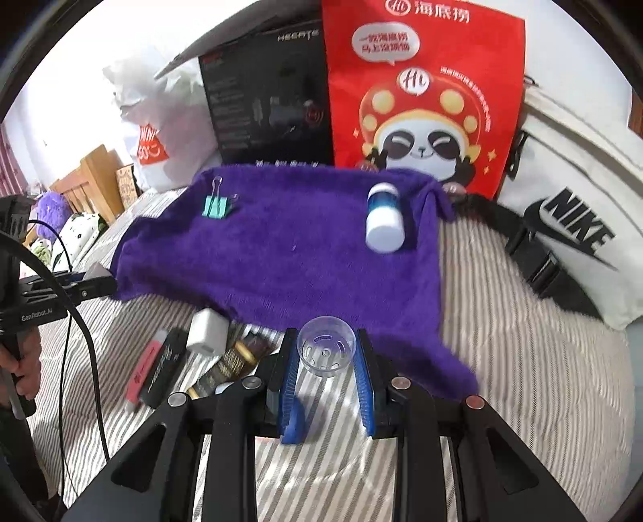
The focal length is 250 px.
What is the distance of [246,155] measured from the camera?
360 millimetres

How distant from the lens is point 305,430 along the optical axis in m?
0.139

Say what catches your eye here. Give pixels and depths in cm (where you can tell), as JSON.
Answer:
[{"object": "pink eraser", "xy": [144, 372], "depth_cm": 15.8}, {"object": "black stick", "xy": [163, 370], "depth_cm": 16.2}, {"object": "small clear plastic cup", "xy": [326, 348]}]

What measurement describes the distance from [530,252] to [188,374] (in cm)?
34.2

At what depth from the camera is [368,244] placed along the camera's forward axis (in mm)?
231

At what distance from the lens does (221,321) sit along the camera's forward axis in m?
0.182

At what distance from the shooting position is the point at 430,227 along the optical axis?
0.212 meters

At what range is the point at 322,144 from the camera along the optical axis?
31.3 centimetres

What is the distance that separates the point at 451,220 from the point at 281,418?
27.7 cm

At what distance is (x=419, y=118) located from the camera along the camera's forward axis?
0.225m

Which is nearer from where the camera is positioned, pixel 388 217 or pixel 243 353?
pixel 243 353

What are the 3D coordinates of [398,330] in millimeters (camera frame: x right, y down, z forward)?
(45, 36, 147)

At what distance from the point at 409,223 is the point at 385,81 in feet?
0.551

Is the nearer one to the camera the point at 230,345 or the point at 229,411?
the point at 229,411

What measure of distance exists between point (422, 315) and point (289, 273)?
0.126 meters

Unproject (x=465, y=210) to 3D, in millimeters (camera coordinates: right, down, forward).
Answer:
(182, -82, 280)

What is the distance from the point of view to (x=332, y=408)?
0.494ft

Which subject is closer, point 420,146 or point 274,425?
point 274,425
